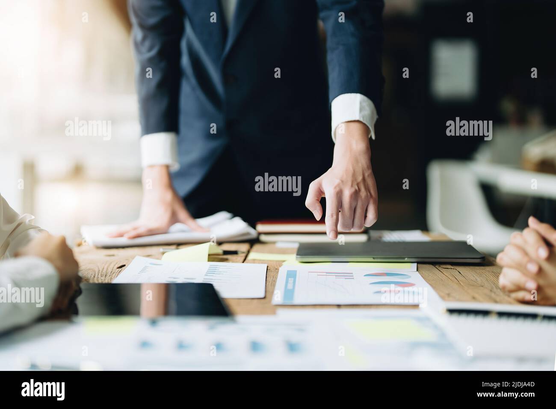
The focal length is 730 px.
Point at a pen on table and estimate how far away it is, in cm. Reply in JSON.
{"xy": [223, 251], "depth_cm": 136.4}
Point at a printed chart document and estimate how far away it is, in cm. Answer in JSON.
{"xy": [349, 285], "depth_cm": 110.4}
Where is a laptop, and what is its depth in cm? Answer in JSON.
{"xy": [388, 253], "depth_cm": 125.8}
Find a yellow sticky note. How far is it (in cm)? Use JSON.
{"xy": [390, 329], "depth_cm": 94.0}
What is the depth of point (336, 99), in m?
1.415
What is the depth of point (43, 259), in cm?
102.3
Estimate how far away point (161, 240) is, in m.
1.408
